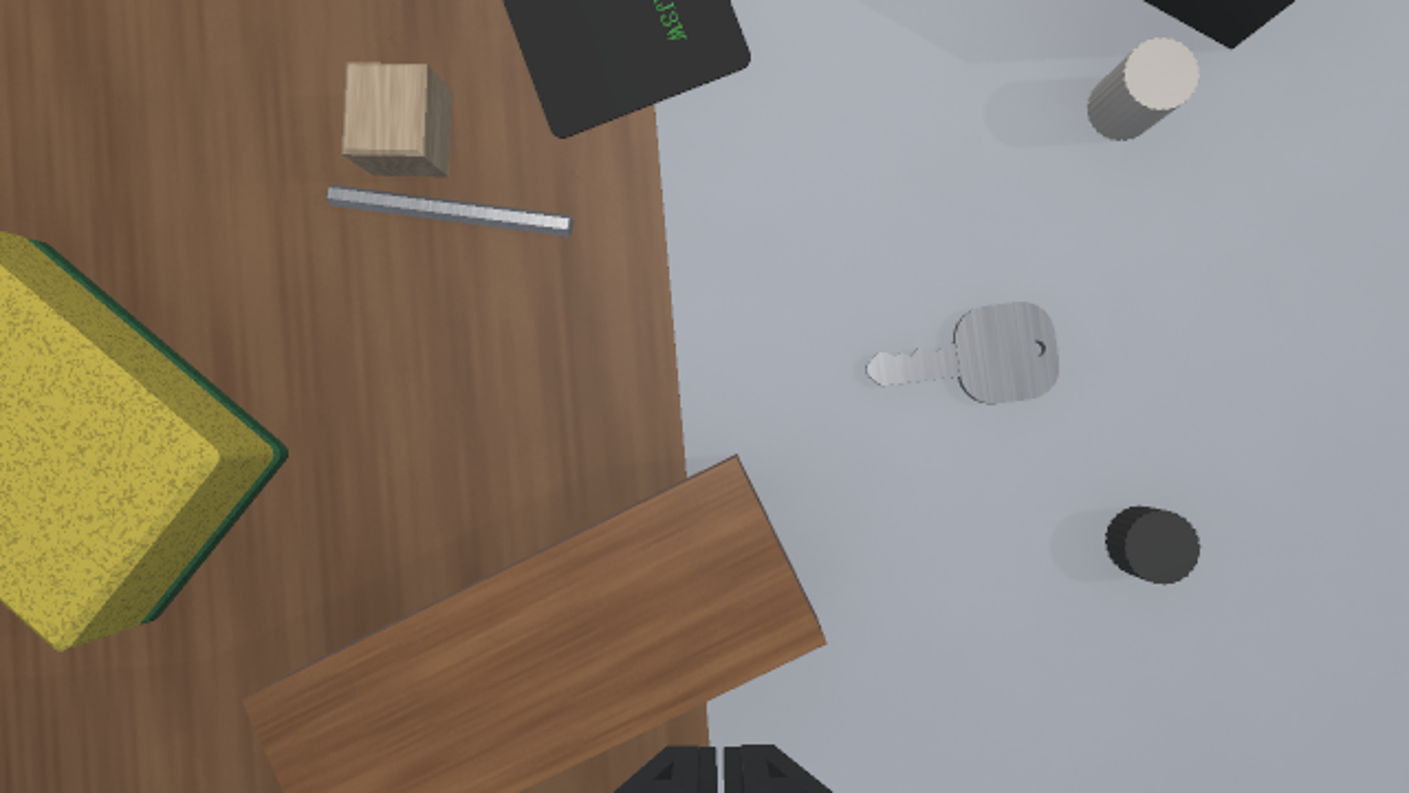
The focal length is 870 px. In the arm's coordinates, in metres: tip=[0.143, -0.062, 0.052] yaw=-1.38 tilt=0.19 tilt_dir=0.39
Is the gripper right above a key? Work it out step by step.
Key: at (985, 355)
Where the gripper would land: (729, 639)
Gap right in the image: about 0.063 m
Gap up in the image: about 0.061 m
Image right, in the arm's axes = (cos(yaw), sin(yaw)) = (cos(-1.38), sin(-1.38)) = (0.190, -0.982)
Image up, in the arm's axes = (-sin(yaw), cos(yaw)) = (0.982, 0.190)
Move = gap right * image right + gap up * image up = 0.063 * (0.190, -0.982) + 0.061 * (0.982, 0.190) = (0.072, -0.050) m
Goal = tip + move = (0.143, -0.062) + (0.072, -0.050) = (0.215, -0.112) m
Distance to move = sqrt(0.072^2 + (-0.050)^2) = 0.088 m
Lined up (within 0.02 m)? 0.088 >= 0.02, so no
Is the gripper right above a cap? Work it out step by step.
Cap: at (1152, 545)
Where the gripper would land: (729, 639)
Gap right in the image: about 0.097 m
Gap up in the image: about 0.016 m
Image right, in the arm's axes = (cos(yaw), sin(yaw)) = (cos(-1.38), sin(-1.38)) = (0.190, -0.982)
Image up, in the arm's axes = (-sin(yaw), cos(yaw)) = (0.982, 0.190)
Move = gap right * image right + gap up * image up = 0.097 * (0.190, -0.982) + 0.016 * (0.982, 0.190) = (0.034, -0.092) m
Goal = tip + move = (0.143, -0.062) + (0.034, -0.092) = (0.177, -0.154) m
Distance to move = sqrt(0.034^2 + (-0.092)^2) = 0.098 m
Lined up (within 0.02 m)? 0.098 >= 0.02, so no
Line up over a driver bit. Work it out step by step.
Driver bit: at (450, 210)
Where the gripper would land: (729, 639)
Gap right in the image: about -0.068 m
Gap up in the image: about 0.102 m
Image right, in the arm's axes = (cos(yaw), sin(yaw)) = (cos(-1.38), sin(-1.38)) = (0.190, -0.982)
Image up, in the arm's axes = (-sin(yaw), cos(yaw)) = (0.982, 0.190)
Move = gap right * image right + gap up * image up = -0.068 * (0.190, -0.982) + 0.102 * (0.982, 0.190) = (0.087, 0.086) m
Goal = tip + move = (0.143, -0.062) + (0.087, 0.086) = (0.230, 0.024) m
Distance to move = sqrt(0.087^2 + 0.086^2) = 0.122 m
Lined up already (within 0.02 m)? 0.122 >= 0.02, so no
